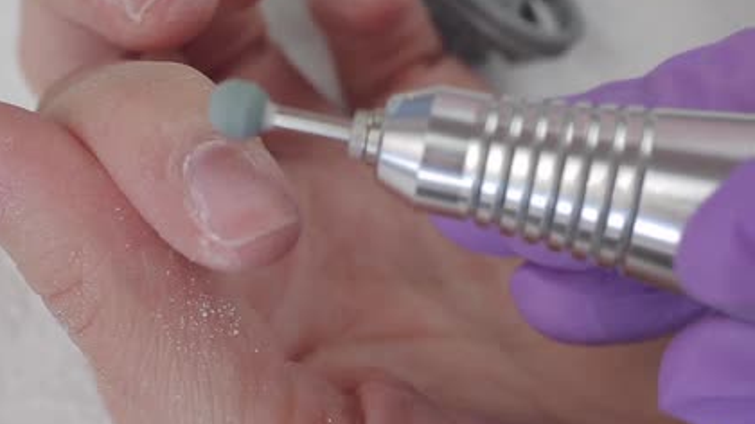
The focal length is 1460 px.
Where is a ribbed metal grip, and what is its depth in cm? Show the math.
Position in the image: (563, 175)
Edges: (480, 162), (639, 185)
Apparent span = sqrt((639 - 480)^2 + (185 - 162)^2) = 161 px
Real span: about 2.1 cm
Distance from the camera = focal length * real span / apparent span = 1460 * 2.1 / 161 = 19.0 cm
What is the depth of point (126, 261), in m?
0.23
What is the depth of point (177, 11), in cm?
27.5
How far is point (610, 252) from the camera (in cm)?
19.7
